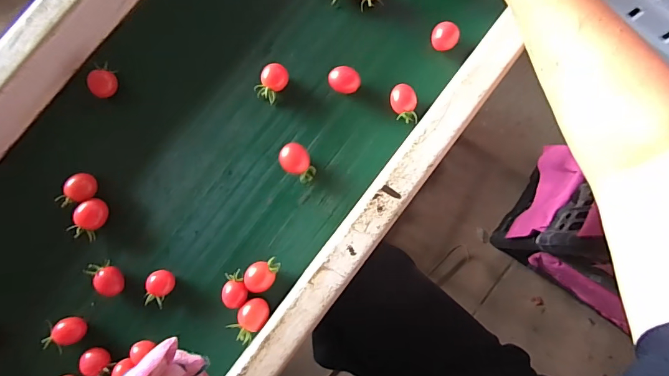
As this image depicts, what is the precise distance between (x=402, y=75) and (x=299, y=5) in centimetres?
13.3

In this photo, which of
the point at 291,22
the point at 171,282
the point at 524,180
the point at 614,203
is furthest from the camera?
the point at 524,180

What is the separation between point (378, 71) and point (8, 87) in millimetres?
336

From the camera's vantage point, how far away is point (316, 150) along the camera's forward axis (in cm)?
39.1

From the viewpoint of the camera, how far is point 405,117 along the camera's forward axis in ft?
1.247

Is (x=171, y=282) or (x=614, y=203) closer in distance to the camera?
(x=614, y=203)

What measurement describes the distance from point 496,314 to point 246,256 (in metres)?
0.731

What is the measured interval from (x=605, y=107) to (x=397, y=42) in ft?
0.644

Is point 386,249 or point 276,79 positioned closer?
point 276,79

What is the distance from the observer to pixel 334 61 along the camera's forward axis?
39.8 cm

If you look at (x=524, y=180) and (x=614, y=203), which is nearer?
(x=614, y=203)

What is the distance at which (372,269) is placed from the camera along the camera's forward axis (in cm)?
49.5

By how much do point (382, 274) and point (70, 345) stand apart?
338 millimetres

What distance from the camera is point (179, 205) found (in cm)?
38.6

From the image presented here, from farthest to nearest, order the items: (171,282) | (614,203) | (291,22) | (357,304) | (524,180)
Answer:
(524,180), (357,304), (291,22), (171,282), (614,203)

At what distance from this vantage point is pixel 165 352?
9.95 inches

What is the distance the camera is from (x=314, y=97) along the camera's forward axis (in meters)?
0.394

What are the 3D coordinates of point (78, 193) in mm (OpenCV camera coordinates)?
(-240, 6, 363)

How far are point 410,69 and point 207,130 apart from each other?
0.214 metres

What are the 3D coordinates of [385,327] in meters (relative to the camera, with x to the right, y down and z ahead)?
(0.064, 0.175, 0.487)

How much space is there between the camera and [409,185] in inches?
13.24

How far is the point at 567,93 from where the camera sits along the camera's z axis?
0.306 m

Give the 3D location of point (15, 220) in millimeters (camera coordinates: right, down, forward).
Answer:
(-349, 36, 425)
